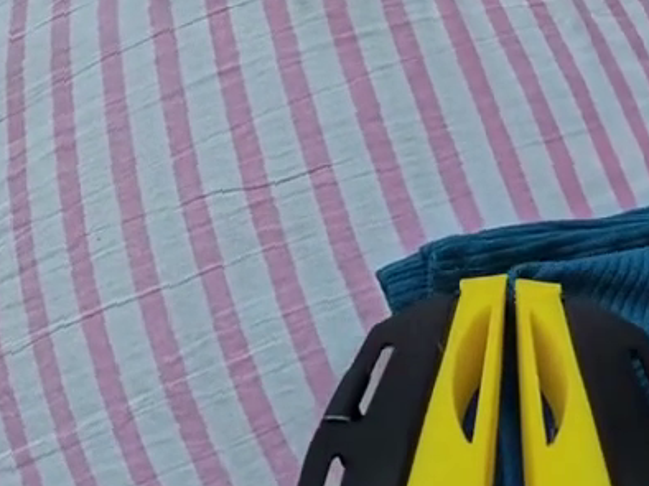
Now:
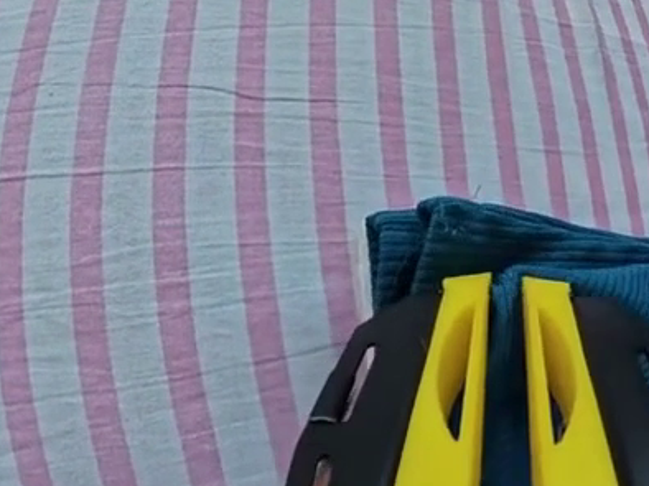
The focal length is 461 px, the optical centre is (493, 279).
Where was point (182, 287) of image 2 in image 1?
[247, 362]
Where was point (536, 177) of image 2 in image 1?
[541, 170]
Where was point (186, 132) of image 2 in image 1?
[215, 236]
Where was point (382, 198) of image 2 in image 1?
[395, 239]
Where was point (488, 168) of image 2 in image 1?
[490, 178]
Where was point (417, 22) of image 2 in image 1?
[386, 62]
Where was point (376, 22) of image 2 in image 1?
[348, 77]
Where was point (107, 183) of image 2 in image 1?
[167, 297]
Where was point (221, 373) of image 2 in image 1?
[294, 420]
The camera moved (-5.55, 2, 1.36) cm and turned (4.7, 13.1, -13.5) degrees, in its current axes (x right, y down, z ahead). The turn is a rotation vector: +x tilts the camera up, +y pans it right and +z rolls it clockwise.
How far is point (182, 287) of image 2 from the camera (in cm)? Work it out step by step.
Match in image 1: (247, 362)
Lens distortion: too large to triangulate
Depth by eye ≈ 17.7 cm
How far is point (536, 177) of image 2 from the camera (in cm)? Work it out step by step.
Match in image 1: (541, 170)
Lens distortion: small
Corrected for the turn = (541, 170) rotated by (-4.7, -13.1, 13.5) degrees = (455, 211)
Shift in x = 455 − 536 = -81 px
Pixels from centre = 455 − 493 = -38 px
Depth = (focal length × move right − pixels from centre × move ahead) / shift = (461 × (-5.55) − (-38) × 1.36) / (-81) = (-2558.55 − (-51.68)) / (-81) = -2506.87 / (-81) = 30.9 cm
